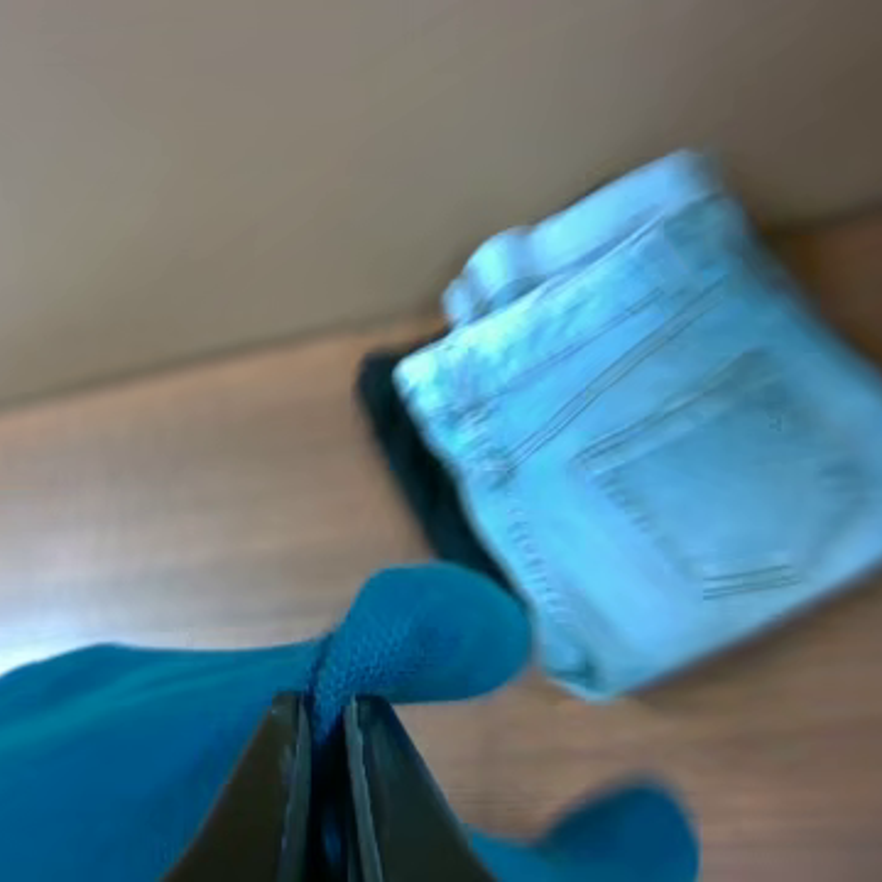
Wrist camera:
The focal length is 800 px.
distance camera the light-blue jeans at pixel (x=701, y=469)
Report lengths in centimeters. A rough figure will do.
Somewhere near 45 centimeters.
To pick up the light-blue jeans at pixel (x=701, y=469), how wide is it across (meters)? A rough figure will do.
Just about 0.24 meters.
